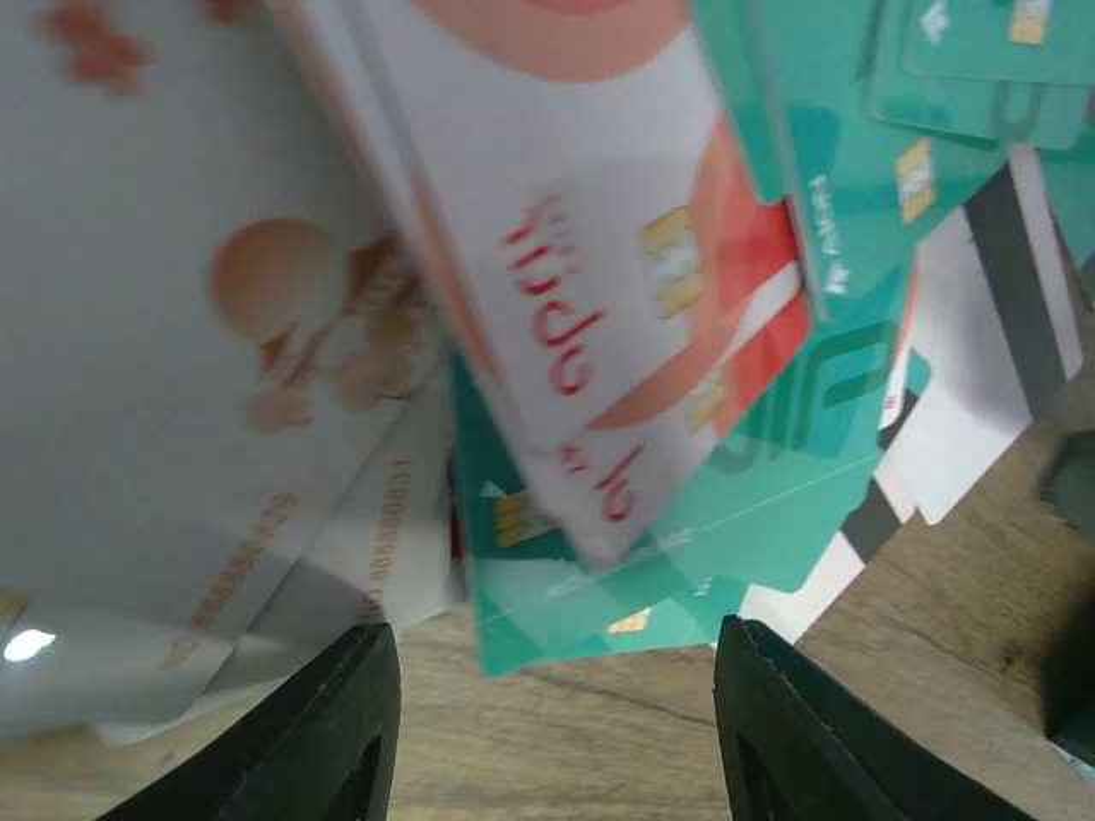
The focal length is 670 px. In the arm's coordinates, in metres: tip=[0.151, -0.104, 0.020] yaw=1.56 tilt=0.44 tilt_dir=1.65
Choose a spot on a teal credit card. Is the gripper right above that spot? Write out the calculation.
Teal credit card: at (1023, 41)
Going straight down, the gripper lands at: (539, 630)
Offset right in the picture ≈ 0.081 m
Offset up in the picture ≈ 0.081 m
Picture right, in the arm's axes = (cos(yaw), sin(yaw)) = (cos(1.56), sin(1.56)) = (0.011, 1.000)
Picture up, in the arm's axes = (-sin(yaw), cos(yaw)) = (-1.000, 0.011)
Move = offset right × picture right + offset up × picture up = 0.081 × (0.011, 1.000) + 0.081 × (-1.000, 0.011) = (-0.080, 0.082) m
Goal = tip + move = (0.151, -0.104) + (-0.080, 0.082) = (0.071, -0.022) m
Distance to move = √((-0.080)² + 0.082²) = 0.115 m
Lined up (within 0.02 m)? 0.115 ≥ 0.02, so no
